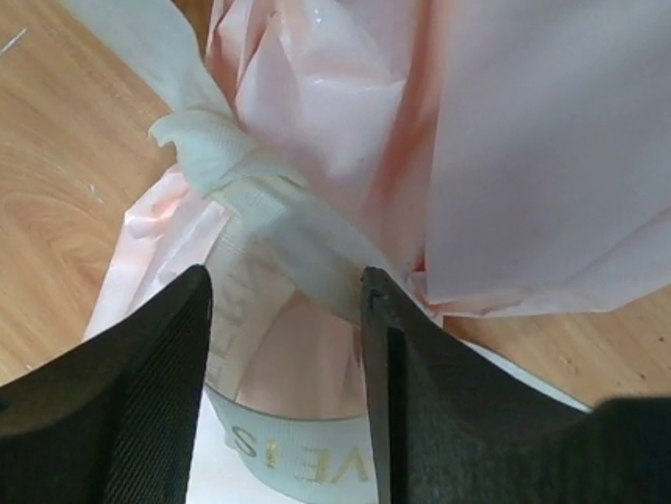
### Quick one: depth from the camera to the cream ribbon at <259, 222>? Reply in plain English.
I'd say 14.7 cm.

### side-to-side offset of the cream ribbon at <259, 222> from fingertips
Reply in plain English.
Just about 0.6 cm left.

